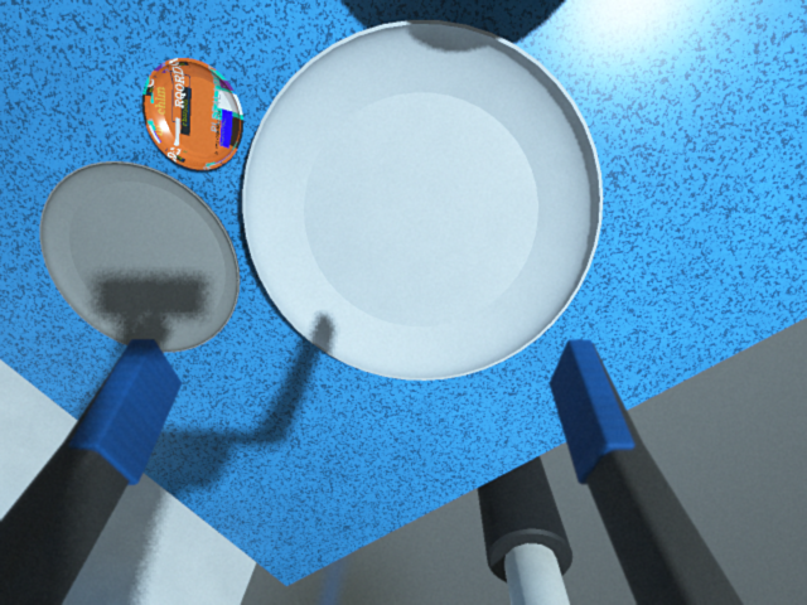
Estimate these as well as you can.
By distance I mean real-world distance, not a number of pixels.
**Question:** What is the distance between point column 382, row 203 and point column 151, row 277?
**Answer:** 0.209 m.

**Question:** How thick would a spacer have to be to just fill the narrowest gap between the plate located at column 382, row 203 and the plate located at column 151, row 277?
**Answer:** 0.023 m.

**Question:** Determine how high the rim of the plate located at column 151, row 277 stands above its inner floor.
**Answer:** 0.010 m.

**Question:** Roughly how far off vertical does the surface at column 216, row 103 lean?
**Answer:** 90°.

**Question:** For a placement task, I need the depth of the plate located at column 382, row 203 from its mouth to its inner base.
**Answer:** 0.025 m.

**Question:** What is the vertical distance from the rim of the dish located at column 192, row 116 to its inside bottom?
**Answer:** 0.008 m.

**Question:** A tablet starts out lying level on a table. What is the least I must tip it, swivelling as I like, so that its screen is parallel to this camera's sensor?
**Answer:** 23°.

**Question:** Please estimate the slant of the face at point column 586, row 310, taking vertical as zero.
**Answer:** 90°.

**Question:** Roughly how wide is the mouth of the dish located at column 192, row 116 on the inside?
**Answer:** 0.069 m.

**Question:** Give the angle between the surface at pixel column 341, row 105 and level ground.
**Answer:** 22°.

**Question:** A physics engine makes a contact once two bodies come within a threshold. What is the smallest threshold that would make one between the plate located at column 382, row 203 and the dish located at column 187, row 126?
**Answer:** 0.019 m.

